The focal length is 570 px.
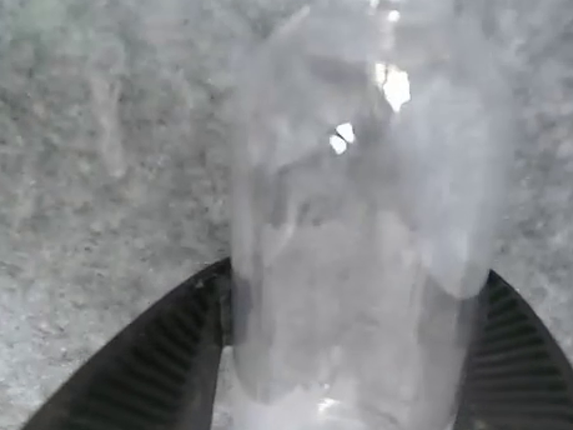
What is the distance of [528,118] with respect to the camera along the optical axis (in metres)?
0.113

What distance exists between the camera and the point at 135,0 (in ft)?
0.331

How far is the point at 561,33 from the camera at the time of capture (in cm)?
10.5

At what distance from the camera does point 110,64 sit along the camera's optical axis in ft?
0.351

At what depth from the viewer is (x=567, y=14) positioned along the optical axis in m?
0.103

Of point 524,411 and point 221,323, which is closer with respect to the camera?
point 524,411

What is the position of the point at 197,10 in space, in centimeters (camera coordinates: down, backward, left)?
(-3.8, -10.2, 1.6)

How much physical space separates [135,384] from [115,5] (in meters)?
0.067

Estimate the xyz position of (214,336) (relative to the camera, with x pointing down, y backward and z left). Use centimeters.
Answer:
(2.5, -11.6, 1.5)

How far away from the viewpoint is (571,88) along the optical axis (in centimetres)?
11.0

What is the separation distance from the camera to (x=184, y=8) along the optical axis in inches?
4.01

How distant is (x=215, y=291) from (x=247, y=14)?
0.185 feet

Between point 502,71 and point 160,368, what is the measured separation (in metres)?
0.083

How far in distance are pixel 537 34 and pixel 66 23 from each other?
0.088 m

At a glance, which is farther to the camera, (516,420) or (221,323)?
(221,323)

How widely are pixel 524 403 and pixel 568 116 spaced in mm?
58

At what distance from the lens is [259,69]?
0.110 m

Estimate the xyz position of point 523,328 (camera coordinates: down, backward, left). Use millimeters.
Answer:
(21, -107, -44)

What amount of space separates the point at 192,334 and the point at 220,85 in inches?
1.91

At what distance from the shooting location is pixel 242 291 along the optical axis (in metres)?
0.124
